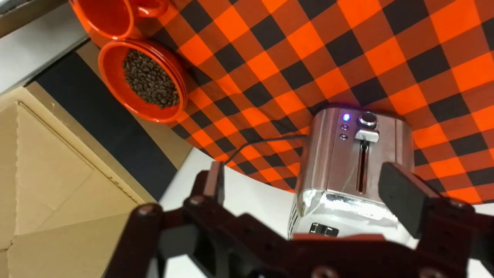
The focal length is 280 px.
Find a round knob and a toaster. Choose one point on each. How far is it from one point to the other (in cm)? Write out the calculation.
Round knob: at (367, 119), depth ≈ 39.7 cm
Toaster: at (359, 138), depth ≈ 38.5 cm
Gap in the image plane ≈ 3.2 cm
Depth gap = 39.7 − 38.5 = 1.2 cm
Total distance = √(gap in the image plane² + depth gap²) = √(3.2² + 1.2²) = 3.4 cm
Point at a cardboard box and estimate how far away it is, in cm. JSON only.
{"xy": [71, 196], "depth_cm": 81.3}
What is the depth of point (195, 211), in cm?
11.0
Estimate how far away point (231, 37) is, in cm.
42.6
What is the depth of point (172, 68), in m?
0.44
